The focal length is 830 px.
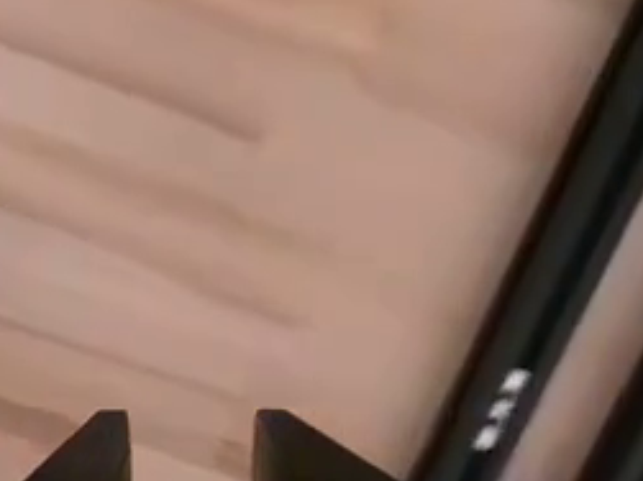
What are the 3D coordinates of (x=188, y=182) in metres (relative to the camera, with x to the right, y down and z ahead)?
(-0.045, -0.019, 0.280)

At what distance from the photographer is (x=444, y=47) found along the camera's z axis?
0.291 metres

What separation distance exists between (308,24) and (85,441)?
215mm

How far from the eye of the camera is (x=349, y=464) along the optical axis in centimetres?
9.1

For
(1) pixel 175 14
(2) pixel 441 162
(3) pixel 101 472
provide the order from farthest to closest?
(2) pixel 441 162, (1) pixel 175 14, (3) pixel 101 472

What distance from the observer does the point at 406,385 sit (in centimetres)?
30.4

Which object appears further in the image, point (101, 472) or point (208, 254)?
point (208, 254)

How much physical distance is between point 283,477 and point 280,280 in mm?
199

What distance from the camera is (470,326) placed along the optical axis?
306 millimetres

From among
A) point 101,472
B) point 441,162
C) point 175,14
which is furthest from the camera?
point 441,162

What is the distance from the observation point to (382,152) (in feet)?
0.957

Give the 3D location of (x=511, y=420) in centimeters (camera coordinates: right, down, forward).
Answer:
(6.3, 6.2, 30.2)

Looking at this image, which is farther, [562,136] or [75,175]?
[562,136]

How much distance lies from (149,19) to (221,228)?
0.239 feet

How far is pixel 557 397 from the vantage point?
31.1 cm

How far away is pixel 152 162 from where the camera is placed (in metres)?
0.277

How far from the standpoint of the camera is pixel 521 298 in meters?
0.296

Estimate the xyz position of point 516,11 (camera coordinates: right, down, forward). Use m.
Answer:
(0.060, -0.073, 0.294)

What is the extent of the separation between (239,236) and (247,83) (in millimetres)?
51

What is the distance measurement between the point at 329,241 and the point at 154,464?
101mm

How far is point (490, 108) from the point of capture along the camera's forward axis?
297 millimetres
